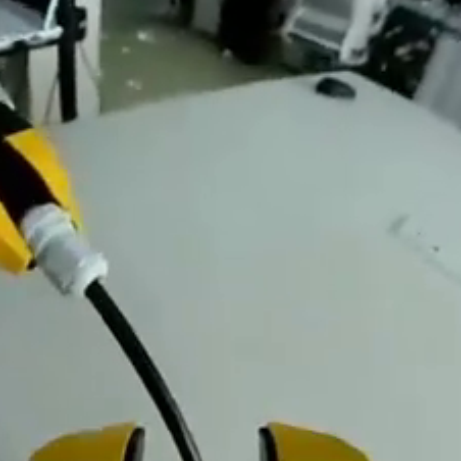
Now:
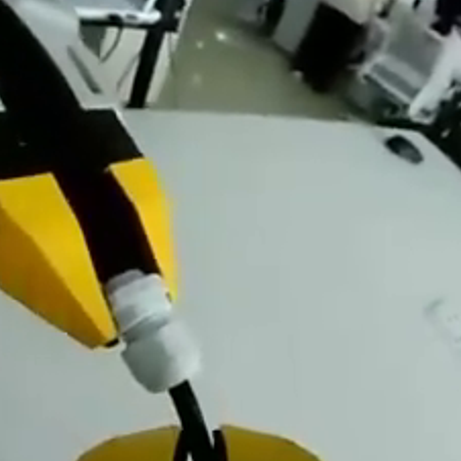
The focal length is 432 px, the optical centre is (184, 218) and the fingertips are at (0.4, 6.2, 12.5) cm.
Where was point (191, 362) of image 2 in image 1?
[96, 264]
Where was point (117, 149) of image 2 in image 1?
[10, 126]
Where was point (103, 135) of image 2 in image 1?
out of view
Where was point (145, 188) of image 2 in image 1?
[37, 147]
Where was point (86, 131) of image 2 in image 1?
out of view
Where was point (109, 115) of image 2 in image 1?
out of view
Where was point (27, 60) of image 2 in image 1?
out of view
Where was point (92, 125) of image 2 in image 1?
out of view
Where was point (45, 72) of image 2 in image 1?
out of view
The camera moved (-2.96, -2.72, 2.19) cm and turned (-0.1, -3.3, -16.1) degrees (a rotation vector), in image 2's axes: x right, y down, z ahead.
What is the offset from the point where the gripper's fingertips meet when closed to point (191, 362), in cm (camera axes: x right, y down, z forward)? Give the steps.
Match in image 1: (96, 264)
Lens distortion: small
Without the rotation = (96, 264) rotated by (0.1, 3.3, 16.1) degrees = (112, 240)
Disparity in y = 240 - 362 = -122 px
Pixels from centre = 240 - 218 = 22 px
Depth = (focal length * move down - pixels from centre * move ahead) / disparity = (432 * (-2.72) - 22 * 2.19) / (-122) = (-1175.04 - 48.18) / (-122) = -1223.22 / (-122) = 10.0 cm
Right of the camera = (x - centre x) * depth / focal length = (191 - 184) * 10.0 / 432 = 0.2 cm
Down from the camera = (y - centre y) * depth / focal length = (362 - 218) * 10.0 / 432 = 3.3 cm
From the fingertips = (right, down, depth) - fingertips = (0.2, 3.3, 10.0) - (0.4, 6.2, 12.5) = (-0.2, -2.9, -2.5) cm
Between the fingers? no
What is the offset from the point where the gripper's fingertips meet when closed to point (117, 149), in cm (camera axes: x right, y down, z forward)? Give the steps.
Match in image 1: (10, 126)
Lens distortion: too large to triangulate
Depth by eye ≈ 13.6 cm
Right of the camera = (x - centre x) * depth / focal length = (117 - 184) * 13.6 / 432 = -2.1 cm
Down from the camera = (y - centre y) * depth / focal length = (149 - 218) * 13.6 / 432 = -2.2 cm
From the fingertips = (right, down, depth) - fingertips = (-2.1, -2.2, 13.6) - (0.4, 6.2, 12.5) = (-2.5, -8.4, 1.1) cm
Between the fingers? no
